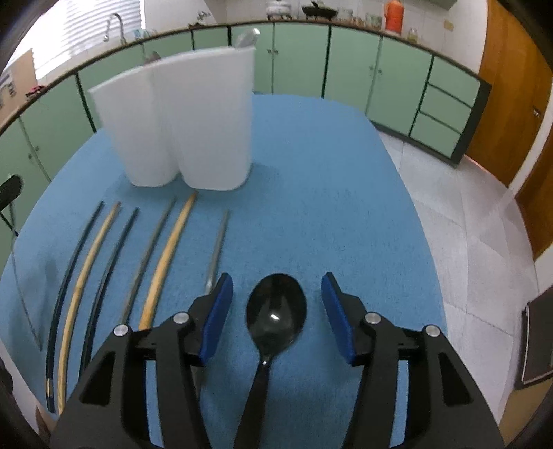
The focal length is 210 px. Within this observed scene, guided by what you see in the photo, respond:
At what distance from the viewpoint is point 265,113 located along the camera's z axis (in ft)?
0.98

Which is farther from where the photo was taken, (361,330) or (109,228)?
(109,228)

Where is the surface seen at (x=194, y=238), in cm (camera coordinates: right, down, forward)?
(-6.5, 0.9, 15.8)

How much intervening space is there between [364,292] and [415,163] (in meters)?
1.38

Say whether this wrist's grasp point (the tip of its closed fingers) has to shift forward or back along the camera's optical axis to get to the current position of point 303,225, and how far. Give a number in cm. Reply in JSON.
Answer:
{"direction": "forward", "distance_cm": 3.9}

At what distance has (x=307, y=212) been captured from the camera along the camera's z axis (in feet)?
0.58

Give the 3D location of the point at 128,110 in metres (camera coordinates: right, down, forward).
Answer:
(-0.122, -0.096, 0.122)

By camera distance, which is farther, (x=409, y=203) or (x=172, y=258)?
(x=409, y=203)

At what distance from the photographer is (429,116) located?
104.2 centimetres

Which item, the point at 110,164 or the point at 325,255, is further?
the point at 110,164

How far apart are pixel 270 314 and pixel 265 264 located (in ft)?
0.14

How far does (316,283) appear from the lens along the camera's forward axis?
0.14 metres

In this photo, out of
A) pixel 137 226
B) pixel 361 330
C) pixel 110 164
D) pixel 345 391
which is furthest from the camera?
pixel 110 164

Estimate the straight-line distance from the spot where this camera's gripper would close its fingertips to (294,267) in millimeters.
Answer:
21

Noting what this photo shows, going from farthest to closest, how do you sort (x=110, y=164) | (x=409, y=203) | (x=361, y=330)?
(x=110, y=164) > (x=409, y=203) > (x=361, y=330)

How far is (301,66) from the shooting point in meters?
1.29

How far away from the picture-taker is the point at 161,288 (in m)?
0.13

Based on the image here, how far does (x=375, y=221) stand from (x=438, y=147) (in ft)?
5.15

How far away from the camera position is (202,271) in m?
0.14

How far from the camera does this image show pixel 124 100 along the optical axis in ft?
0.37

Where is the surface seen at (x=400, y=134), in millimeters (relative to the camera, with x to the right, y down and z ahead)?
(914, -691, 1279)

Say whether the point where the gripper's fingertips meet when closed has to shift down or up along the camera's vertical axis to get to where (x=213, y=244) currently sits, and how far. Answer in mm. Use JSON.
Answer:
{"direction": "up", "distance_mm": 23}

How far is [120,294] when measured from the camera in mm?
124

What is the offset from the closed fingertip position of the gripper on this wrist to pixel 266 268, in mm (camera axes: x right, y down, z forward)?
(-9, -8, 15)

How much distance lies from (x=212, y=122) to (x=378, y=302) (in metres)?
0.17

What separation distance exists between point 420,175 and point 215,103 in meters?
1.33

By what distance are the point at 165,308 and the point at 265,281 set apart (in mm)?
73
